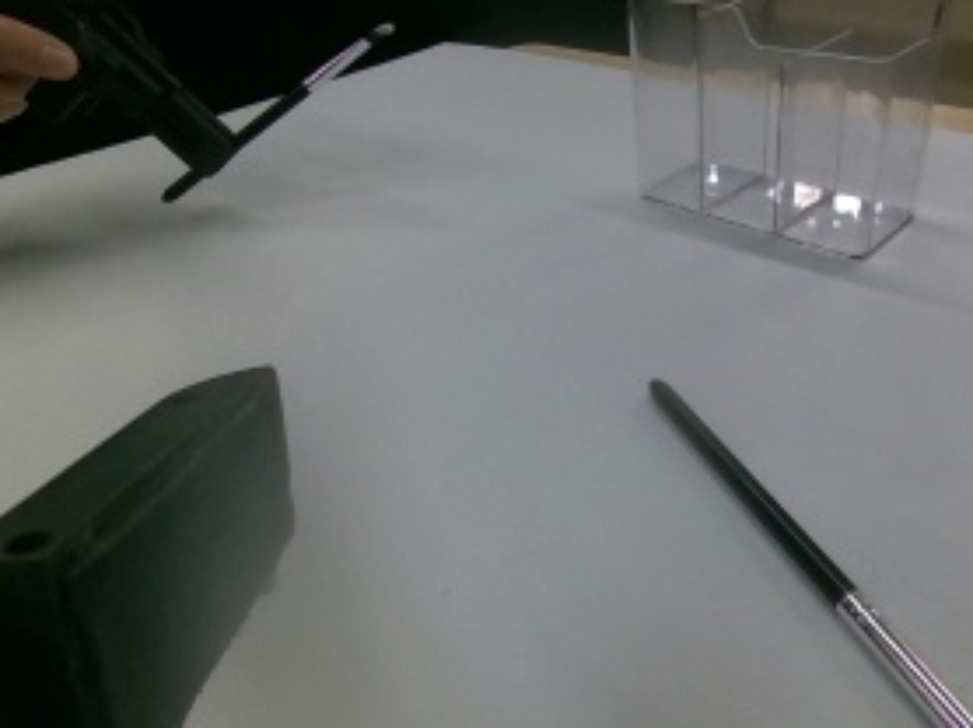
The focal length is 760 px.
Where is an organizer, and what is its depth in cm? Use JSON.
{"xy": [785, 61], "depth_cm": 30.3}
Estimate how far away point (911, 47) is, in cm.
28.4
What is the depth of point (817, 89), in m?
0.300
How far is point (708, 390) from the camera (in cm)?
26.4
